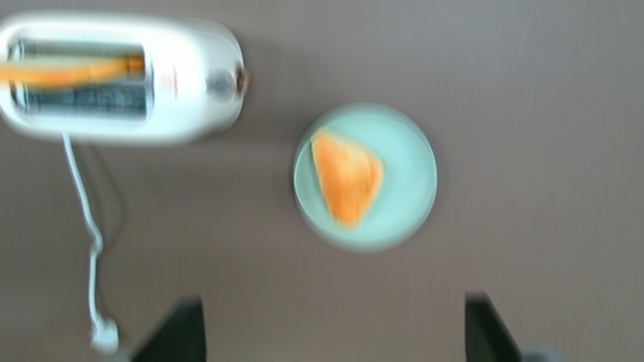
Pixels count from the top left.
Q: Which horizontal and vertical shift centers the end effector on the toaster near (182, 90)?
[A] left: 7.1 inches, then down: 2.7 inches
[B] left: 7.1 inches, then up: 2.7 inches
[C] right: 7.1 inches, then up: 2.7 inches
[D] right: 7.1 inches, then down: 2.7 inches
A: B
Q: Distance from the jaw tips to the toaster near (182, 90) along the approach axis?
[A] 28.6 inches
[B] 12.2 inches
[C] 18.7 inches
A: B
